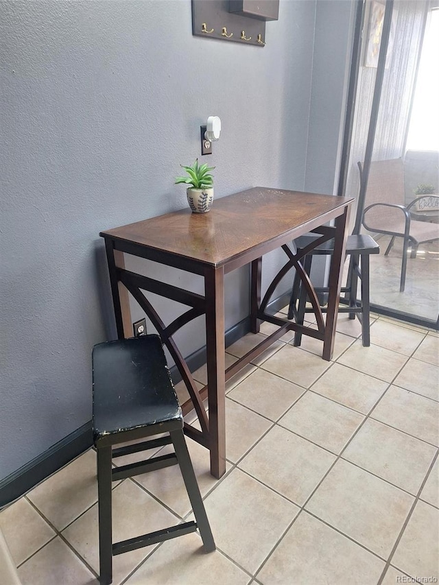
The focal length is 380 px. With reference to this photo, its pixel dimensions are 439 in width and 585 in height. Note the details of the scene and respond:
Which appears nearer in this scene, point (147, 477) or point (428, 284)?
point (147, 477)

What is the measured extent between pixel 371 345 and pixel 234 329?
2.74 feet

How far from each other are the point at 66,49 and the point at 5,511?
1589 mm

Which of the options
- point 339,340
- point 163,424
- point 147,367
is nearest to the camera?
point 163,424

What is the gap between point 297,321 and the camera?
7.47ft

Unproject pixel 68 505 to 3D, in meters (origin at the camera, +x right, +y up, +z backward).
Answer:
(-0.55, -0.78, -1.38)

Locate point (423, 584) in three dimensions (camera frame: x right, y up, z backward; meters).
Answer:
(0.61, -0.87, -1.13)

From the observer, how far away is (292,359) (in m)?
2.19

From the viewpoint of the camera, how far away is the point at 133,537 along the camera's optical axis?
1.27 metres

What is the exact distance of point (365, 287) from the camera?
218 cm

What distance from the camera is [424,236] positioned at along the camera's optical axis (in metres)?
2.49

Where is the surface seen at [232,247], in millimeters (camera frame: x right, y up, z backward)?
(44, 146, -1244)

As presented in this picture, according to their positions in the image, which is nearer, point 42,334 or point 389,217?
point 42,334

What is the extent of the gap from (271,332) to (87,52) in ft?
5.81

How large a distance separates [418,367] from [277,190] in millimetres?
1250

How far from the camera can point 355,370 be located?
2.08 m

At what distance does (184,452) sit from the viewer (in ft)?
3.55

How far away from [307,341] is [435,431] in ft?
2.79

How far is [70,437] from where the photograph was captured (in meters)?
1.54

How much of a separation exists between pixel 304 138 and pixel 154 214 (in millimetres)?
1287

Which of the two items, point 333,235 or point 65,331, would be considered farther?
point 333,235

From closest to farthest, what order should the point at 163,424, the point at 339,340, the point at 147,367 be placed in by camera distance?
the point at 163,424
the point at 147,367
the point at 339,340

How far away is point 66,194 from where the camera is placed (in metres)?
1.30
